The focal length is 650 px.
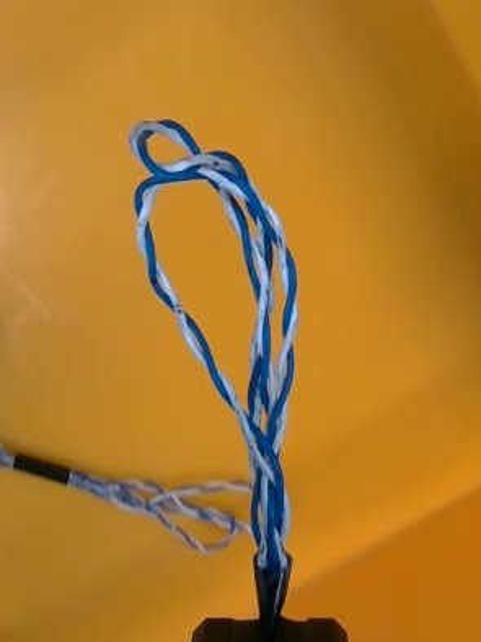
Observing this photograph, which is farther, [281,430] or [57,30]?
[281,430]

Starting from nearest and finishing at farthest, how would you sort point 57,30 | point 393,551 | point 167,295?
point 57,30
point 167,295
point 393,551

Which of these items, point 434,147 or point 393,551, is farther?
point 393,551

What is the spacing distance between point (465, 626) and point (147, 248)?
0.16 meters

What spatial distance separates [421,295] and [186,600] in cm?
15.1

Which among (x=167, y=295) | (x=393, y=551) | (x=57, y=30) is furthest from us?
(x=393, y=551)

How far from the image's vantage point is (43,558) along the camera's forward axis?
0.25m

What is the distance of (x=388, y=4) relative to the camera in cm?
17.7

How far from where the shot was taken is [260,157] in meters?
0.19

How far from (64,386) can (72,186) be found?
0.07 m

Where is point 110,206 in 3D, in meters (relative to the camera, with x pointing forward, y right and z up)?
(0.197, -0.039, 0.035)

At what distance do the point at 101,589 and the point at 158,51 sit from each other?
0.20 metres

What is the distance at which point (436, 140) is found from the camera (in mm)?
191

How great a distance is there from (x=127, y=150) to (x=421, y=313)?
106 millimetres

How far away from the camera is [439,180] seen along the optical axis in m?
0.20

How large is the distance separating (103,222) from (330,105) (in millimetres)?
76

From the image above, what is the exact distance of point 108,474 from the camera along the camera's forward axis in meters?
0.23

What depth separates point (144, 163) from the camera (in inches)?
7.49

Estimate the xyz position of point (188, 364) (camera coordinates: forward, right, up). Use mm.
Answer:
(216, -17, -14)

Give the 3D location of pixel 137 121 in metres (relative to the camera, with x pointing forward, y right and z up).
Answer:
(0.188, -0.030, 0.058)

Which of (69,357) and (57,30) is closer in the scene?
(57,30)

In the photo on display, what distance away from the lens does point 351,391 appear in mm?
221

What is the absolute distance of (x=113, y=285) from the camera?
0.21m
